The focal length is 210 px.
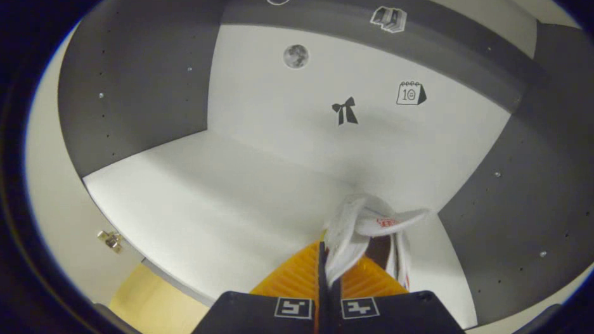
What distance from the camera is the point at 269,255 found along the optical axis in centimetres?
17.3

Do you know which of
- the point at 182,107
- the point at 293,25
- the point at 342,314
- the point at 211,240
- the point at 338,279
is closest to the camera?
the point at 342,314

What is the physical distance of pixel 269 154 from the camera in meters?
0.372

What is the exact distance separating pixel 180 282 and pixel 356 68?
1.095 feet

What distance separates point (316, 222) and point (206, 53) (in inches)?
13.86

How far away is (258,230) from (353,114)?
0.214 metres

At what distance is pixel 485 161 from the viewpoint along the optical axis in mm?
208

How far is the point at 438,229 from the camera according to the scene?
25.4 cm

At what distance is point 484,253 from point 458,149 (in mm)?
178

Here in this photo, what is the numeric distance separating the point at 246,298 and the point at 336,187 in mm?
267

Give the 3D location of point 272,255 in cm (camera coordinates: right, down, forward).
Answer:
(-2.5, 9.3, 17.4)

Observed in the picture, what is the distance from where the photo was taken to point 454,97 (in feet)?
0.650

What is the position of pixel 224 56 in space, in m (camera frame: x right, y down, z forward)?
(-0.135, -0.216, 0.293)

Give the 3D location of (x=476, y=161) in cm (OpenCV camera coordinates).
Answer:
(27.6, -0.9, 22.5)

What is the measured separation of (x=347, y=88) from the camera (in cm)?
25.6

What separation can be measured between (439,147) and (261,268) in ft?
0.955

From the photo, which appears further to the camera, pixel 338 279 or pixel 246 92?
pixel 246 92

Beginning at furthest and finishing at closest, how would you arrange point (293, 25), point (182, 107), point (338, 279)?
point (182, 107), point (293, 25), point (338, 279)

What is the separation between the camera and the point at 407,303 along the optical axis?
0.058m

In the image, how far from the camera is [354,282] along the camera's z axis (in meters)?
0.093

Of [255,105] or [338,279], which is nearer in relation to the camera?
[338,279]

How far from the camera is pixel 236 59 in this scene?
0.290 meters

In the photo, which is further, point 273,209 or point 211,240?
point 273,209
